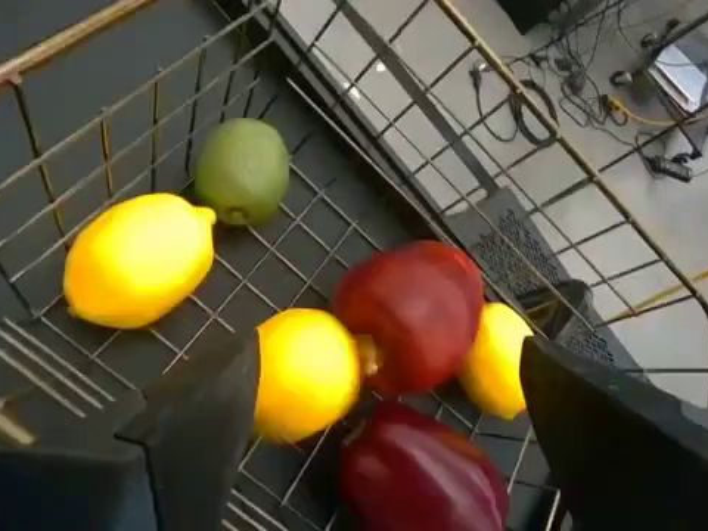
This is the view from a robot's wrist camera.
What's the distance from my viewpoint to the basket at <98, 59>? Reply in plain English. Answer: The distance from the camera to the basket at <98, 59> is 259 mm.
Say how far the basket at <98, 59> is from the lemon at <140, 261>. Reply in plain English. Answer: Straight-line distance, the basket at <98, 59> to the lemon at <140, 261>: 137 mm.
The spot at <564, 313> and the lemon at <140, 261>: which one is nearer to the camera? Reply in plain English. Answer: Comparing the spot at <564, 313> with the lemon at <140, 261>, the nearer to the camera is the lemon at <140, 261>.
how far away is the spot at <384, 157> from the camera in this shot
Reply in plain English. Answer: Seen from the camera, the spot at <384, 157> lies at a depth of 325 mm.
Which is the more distant of the spot at <167, 398> and the spot at <670, 22>? Reply in plain English. Answer: From the camera's viewpoint, the farther of the spot at <167, 398> and the spot at <670, 22> is the spot at <670, 22>.
Find the distance between the spot at <677, 487> and the camera. Reply in plain English. Answer: Relative to the camera, the spot at <677, 487> sits at a depth of 62 mm.
